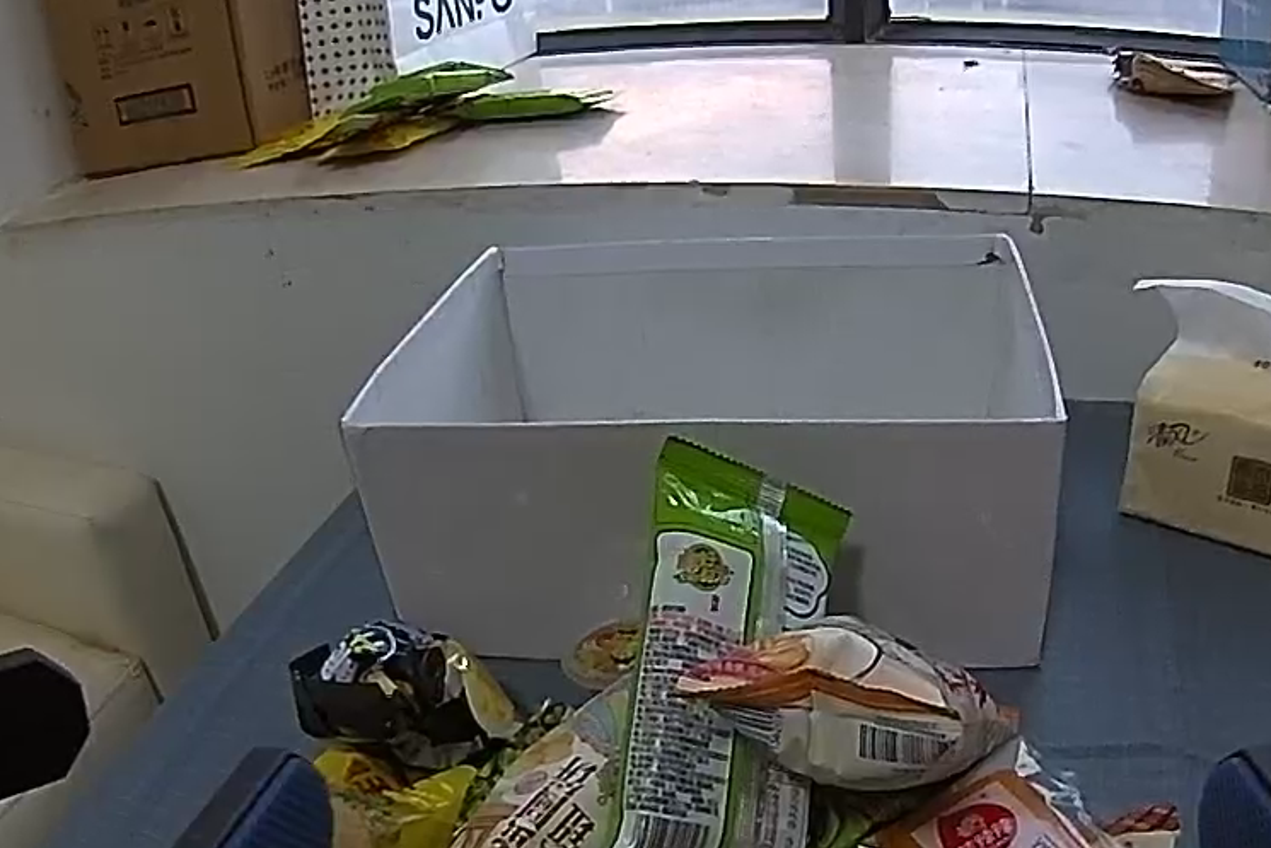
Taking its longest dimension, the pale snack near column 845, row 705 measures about 73 mm.
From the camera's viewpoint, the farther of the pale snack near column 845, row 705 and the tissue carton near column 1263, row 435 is the tissue carton.
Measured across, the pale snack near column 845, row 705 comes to 45 mm.
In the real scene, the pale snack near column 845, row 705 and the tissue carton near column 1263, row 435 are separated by 287 mm, point to point.
